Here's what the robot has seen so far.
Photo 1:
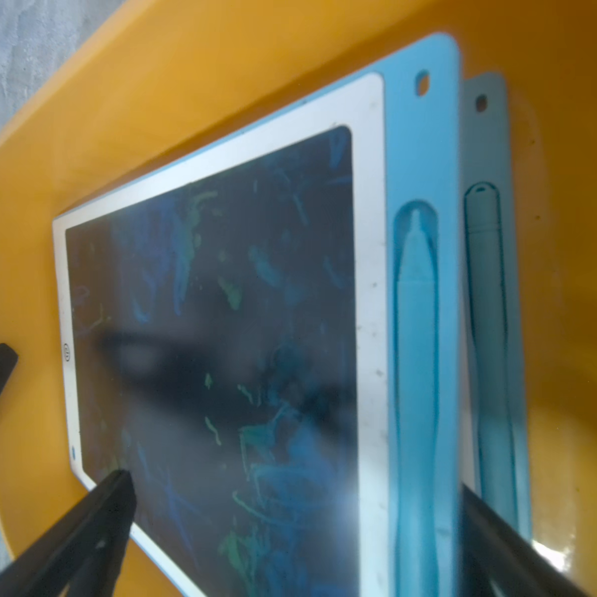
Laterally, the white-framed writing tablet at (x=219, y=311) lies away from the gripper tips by 1.1 inches to the left.
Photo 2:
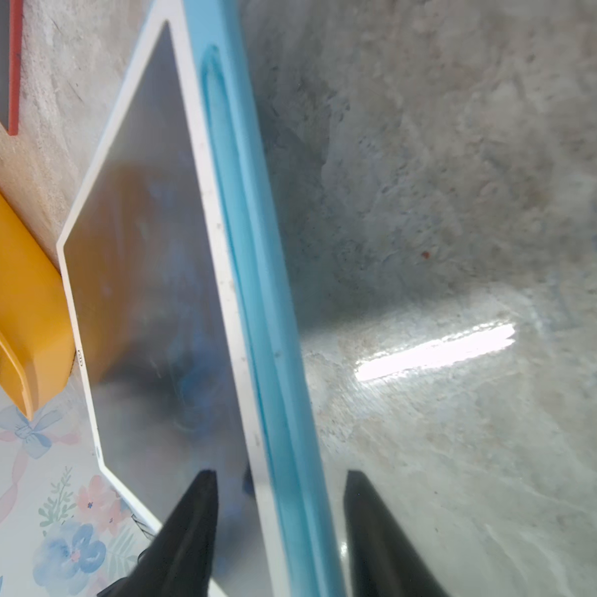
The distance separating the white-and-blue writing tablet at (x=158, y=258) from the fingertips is 3.3 inches.
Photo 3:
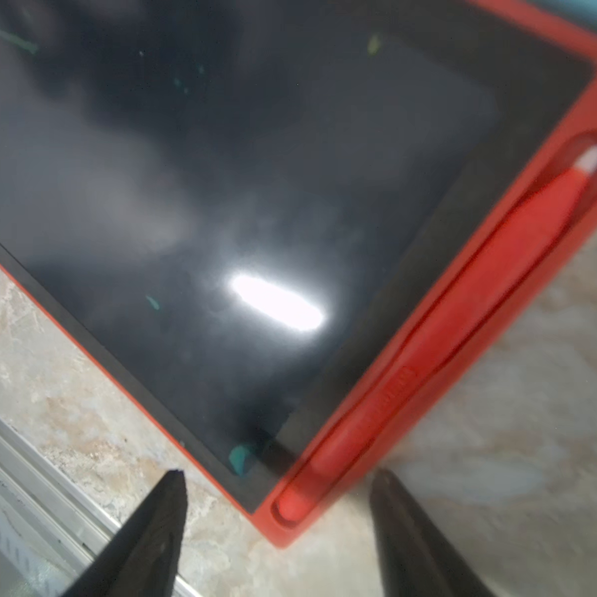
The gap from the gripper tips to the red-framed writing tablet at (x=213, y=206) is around 3.0 inches.
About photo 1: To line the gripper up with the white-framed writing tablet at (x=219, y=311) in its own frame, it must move 0.9 inches up.
